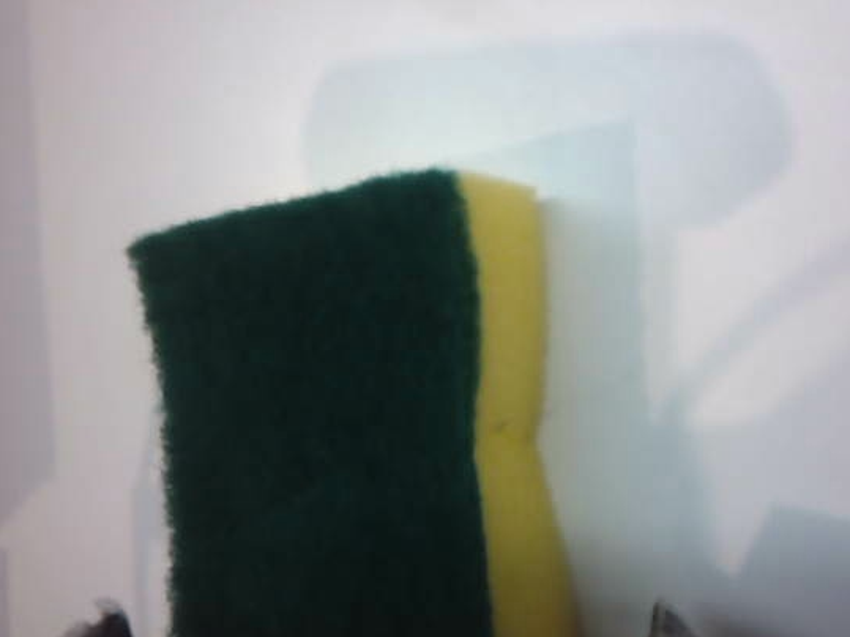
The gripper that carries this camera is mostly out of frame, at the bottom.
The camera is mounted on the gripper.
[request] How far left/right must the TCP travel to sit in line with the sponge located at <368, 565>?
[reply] Approximately 0.6 centimeters to the left.
